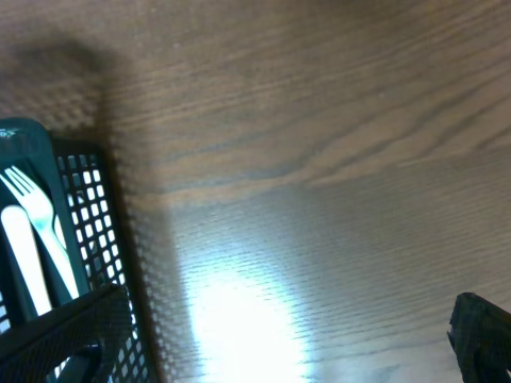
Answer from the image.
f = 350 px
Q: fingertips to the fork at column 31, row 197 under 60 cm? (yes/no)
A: Yes.
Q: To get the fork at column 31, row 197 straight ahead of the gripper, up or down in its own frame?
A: Down.
